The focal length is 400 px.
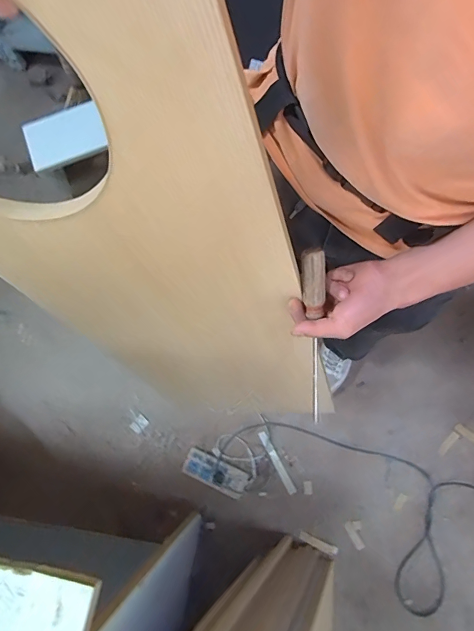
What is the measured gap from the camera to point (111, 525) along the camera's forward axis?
3.761 ft

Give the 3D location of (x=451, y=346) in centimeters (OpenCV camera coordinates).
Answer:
(72.8, 10.4, 131.8)

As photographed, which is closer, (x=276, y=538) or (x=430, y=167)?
(x=430, y=167)

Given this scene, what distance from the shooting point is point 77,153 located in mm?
1313

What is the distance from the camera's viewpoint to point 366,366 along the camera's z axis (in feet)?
4.264

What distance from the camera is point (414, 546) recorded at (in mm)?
1124

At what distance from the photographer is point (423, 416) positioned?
1255mm

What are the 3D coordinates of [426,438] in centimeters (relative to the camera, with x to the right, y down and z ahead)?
(59.9, 38.6, 123.2)

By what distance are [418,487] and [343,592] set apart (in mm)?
365

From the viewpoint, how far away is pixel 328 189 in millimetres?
453

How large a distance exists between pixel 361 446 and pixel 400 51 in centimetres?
118.1

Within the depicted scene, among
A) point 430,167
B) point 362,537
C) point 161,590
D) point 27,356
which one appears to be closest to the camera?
point 430,167

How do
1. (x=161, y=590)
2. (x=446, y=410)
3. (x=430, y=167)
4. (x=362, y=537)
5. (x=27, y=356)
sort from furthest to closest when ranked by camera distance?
1. (x=27, y=356)
2. (x=446, y=410)
3. (x=362, y=537)
4. (x=161, y=590)
5. (x=430, y=167)

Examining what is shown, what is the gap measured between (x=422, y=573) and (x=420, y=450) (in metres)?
0.326

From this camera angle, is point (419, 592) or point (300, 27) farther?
point (419, 592)

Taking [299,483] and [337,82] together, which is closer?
[337,82]

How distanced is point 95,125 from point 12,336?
2.545ft

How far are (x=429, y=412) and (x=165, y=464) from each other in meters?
0.854

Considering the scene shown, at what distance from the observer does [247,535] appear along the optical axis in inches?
45.54

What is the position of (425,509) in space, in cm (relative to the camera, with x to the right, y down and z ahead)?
(55.7, 56.9, 115.6)

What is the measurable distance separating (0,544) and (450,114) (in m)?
1.062

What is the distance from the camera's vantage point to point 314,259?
43.5cm

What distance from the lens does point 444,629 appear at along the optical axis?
1.084 metres
